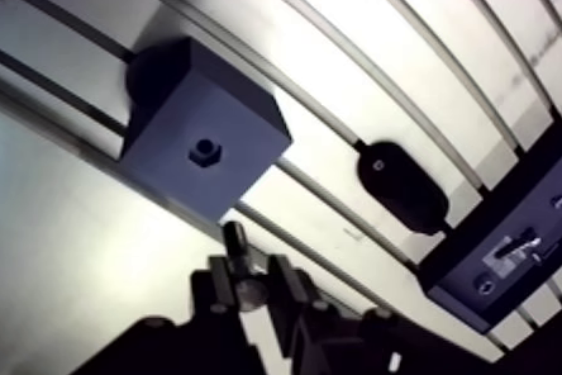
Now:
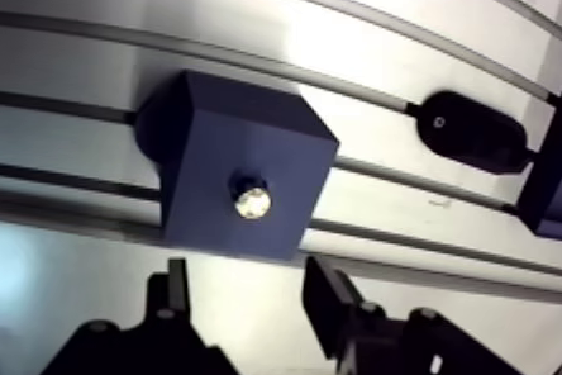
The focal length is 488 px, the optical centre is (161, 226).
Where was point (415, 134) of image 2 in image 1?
[354, 167]
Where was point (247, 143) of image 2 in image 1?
[220, 110]
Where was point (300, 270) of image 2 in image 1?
[213, 242]
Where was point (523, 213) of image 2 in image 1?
[421, 275]
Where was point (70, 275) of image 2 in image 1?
[17, 170]
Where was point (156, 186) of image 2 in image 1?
[124, 122]
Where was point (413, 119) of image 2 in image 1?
[357, 154]
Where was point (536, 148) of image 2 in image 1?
[452, 224]
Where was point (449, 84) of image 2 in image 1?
[400, 139]
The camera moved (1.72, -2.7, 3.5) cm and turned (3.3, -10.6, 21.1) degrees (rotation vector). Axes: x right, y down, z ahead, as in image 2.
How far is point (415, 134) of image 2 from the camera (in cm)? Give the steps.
Same point in image 1: (354, 167)
Lens distortion: too large to triangulate
Depth by eye ≈ 29.4 cm
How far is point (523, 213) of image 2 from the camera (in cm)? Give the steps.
Same point in image 1: (421, 275)
Lens distortion: too large to triangulate
Depth by eye ≈ 31.8 cm
